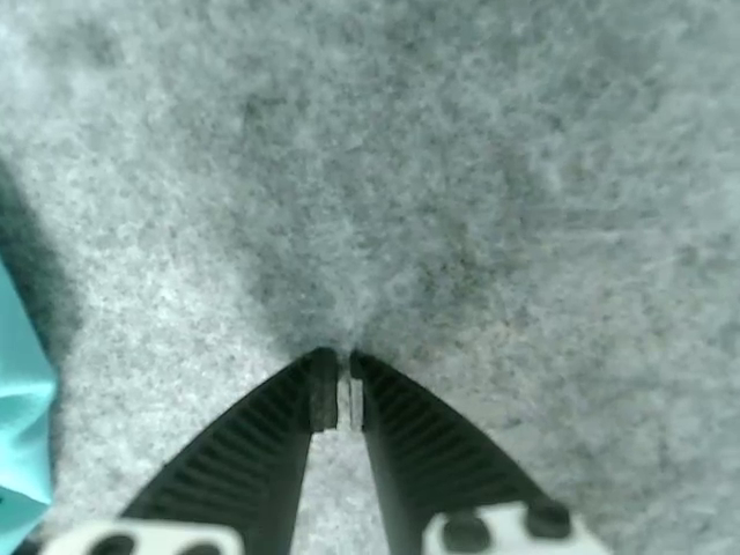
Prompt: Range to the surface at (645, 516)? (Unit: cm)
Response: Estimated at 15.7 cm.

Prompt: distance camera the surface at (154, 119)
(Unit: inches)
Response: I'd say 4.8 in.

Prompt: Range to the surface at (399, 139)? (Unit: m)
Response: The camera is 0.124 m from the surface at (399, 139).

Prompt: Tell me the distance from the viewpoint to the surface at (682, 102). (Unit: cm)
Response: Roughly 12.0 cm.

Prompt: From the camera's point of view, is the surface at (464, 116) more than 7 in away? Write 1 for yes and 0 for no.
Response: 0

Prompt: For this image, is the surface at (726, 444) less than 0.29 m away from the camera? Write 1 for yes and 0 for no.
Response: 1

